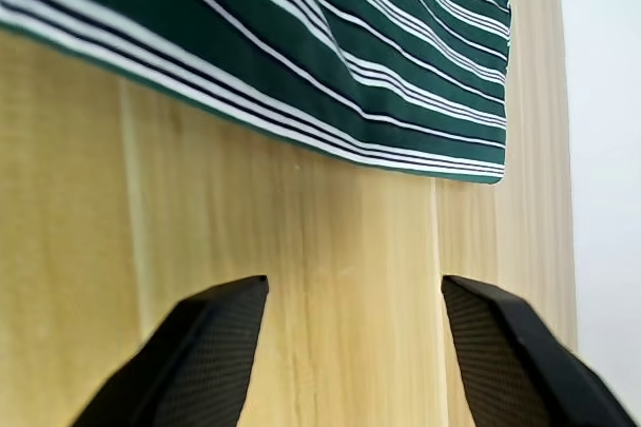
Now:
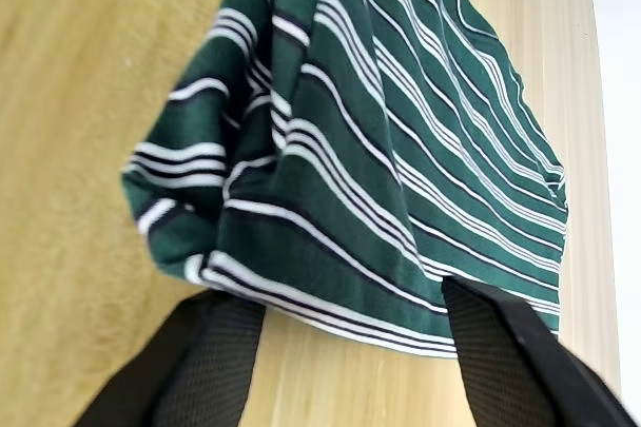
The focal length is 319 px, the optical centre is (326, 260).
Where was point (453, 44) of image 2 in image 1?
out of view
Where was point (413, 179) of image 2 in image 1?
out of view
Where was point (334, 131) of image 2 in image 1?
out of view
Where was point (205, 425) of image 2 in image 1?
on the gripper
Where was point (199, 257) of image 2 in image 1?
out of view
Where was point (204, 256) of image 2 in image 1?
out of view
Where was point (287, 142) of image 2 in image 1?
out of view
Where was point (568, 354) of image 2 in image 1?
on the gripper
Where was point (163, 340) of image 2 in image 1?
on the gripper
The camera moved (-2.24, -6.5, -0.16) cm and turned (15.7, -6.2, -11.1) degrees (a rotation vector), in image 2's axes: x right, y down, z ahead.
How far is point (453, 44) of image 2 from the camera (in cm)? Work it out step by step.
Same point in image 1: out of view, so can't triangulate
Estimated depth: about 21.8 cm
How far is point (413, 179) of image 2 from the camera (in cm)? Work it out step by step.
Same point in image 1: out of view, so can't triangulate
Estimated depth: about 17.2 cm
